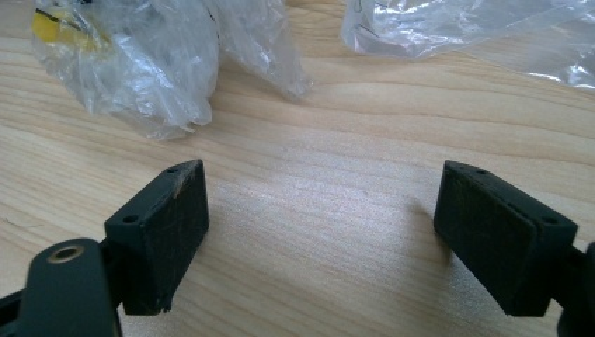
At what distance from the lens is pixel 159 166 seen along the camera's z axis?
11.3 cm

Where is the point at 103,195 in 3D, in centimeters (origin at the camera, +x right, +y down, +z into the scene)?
(-6.8, 1.0, 10.7)

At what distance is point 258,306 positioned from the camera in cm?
9.1

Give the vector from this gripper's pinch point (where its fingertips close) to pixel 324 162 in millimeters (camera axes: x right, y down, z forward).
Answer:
(2, -9, 2)

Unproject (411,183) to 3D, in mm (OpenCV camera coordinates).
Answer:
(42, 5, 110)

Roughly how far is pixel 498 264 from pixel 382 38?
103 millimetres

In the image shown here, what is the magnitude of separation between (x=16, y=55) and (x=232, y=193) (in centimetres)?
12.4

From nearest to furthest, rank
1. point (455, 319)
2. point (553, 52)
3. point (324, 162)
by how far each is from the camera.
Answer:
point (455, 319) < point (324, 162) < point (553, 52)

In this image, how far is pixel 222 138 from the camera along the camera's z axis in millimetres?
118

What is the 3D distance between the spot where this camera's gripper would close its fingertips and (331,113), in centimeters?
3.2

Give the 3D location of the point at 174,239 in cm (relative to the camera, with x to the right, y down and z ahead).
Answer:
(-2.9, 1.7, 7.1)

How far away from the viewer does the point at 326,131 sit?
120 millimetres

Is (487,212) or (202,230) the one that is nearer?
(487,212)

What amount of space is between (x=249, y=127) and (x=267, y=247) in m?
0.048

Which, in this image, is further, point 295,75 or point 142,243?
point 295,75

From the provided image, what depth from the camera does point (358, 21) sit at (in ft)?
0.448

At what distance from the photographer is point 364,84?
13.2cm

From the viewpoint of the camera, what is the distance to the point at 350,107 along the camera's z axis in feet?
0.412

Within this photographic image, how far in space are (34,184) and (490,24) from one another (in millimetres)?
204

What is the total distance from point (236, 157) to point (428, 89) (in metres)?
0.086

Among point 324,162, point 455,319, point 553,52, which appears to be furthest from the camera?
point 553,52

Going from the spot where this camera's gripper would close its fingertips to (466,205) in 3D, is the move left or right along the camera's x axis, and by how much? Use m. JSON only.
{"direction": "right", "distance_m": 0.034}

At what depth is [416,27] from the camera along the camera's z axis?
0.141m

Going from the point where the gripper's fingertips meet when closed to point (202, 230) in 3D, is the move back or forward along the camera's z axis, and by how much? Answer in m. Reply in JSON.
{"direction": "back", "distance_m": 0.018}

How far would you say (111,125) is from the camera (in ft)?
0.396

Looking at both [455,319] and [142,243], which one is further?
[455,319]
